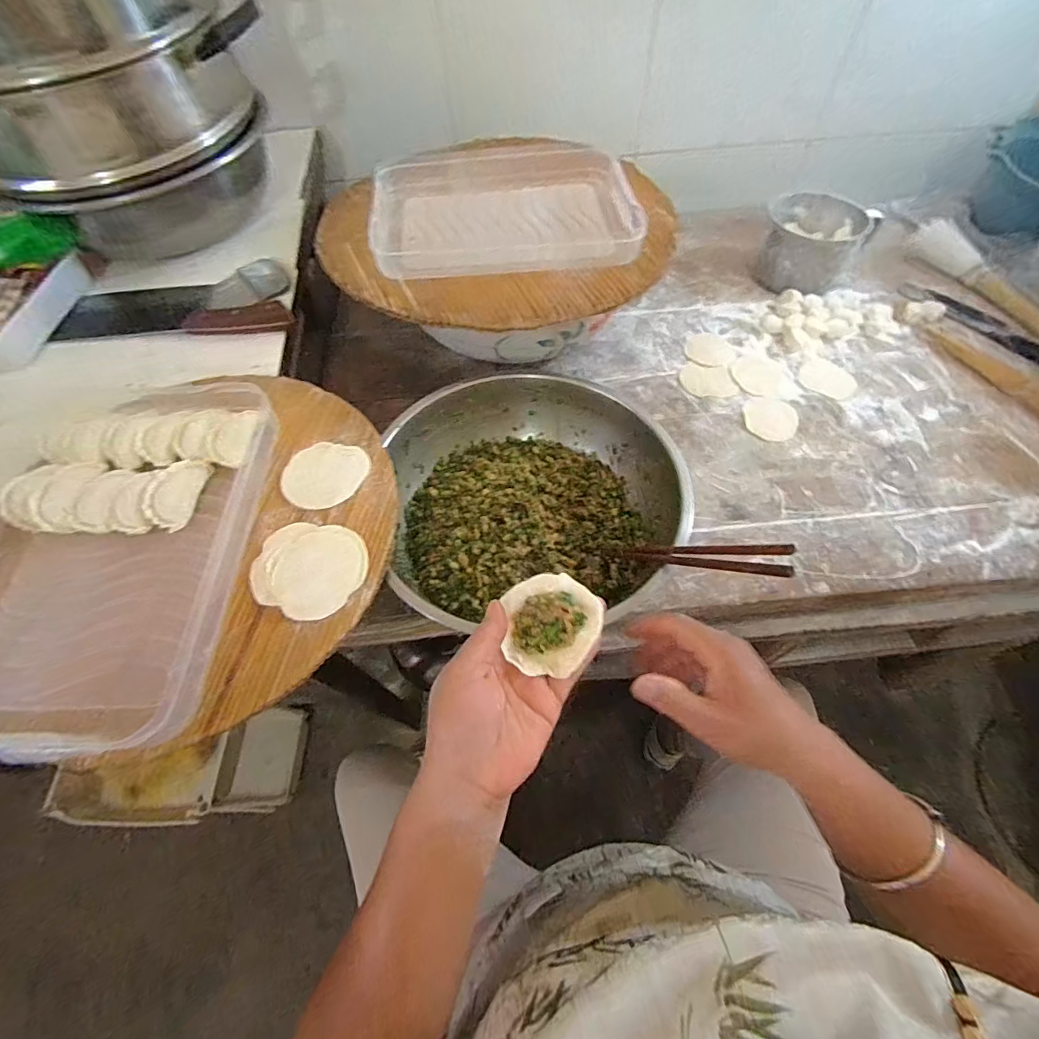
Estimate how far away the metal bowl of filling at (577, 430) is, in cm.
51.1
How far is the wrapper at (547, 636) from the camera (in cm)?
32.9
